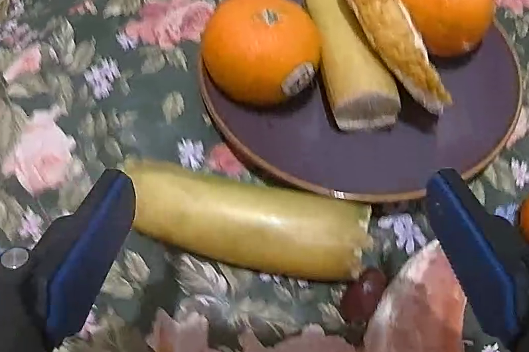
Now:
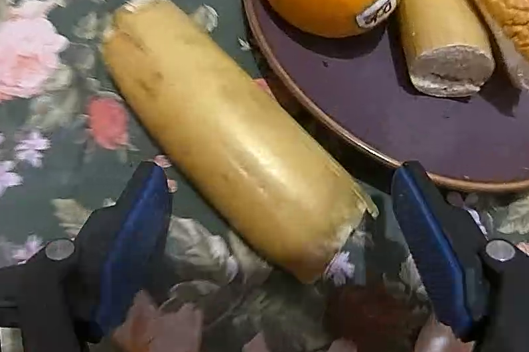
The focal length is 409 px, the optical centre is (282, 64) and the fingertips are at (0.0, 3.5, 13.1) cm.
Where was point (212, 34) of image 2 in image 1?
[182, 115]
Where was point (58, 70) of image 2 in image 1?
[73, 163]
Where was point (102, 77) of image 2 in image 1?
[106, 163]
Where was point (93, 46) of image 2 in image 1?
[94, 141]
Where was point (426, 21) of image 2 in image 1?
[339, 77]
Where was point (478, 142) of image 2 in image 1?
[405, 159]
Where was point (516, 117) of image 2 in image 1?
[437, 132]
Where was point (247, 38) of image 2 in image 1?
[208, 115]
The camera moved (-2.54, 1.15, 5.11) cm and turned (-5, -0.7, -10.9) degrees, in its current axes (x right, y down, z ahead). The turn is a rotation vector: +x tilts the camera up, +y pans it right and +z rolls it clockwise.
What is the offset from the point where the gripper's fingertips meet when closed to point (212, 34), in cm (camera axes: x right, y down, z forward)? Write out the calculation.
Same point in image 1: (182, 115)
Lens distortion: too large to triangulate
Depth ≈ 16.7 cm
Right of the camera = (x − centre x) × depth ÷ focal length = (212 − 282) × 16.7 ÷ 409 = -2.9 cm
Down from the camera = (y − centre y) × depth ÷ focal length = (34 − 64) × 16.7 ÷ 409 = -1.2 cm
Offset = (right, down, depth) − fingertips = (-2.9, -1.2, 16.7) − (0.0, 3.5, 13.1) = (-2.9, -4.7, 3.6) cm
Would closing now pinch that exact spot? no
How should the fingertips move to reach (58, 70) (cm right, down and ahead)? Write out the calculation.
Same point in image 1: (73, 163)
Lens distortion: too large to triangulate
Depth ≈ 14.0 cm
Right of the camera ≈ -8.6 cm
Down from the camera ≈ 0.2 cm
Offset = (right, down, depth) − fingertips = (-8.6, 0.2, 14.0) − (0.0, 3.5, 13.1) = (-8.6, -3.3, 0.9) cm
Would closing now pinch that exact spot? no
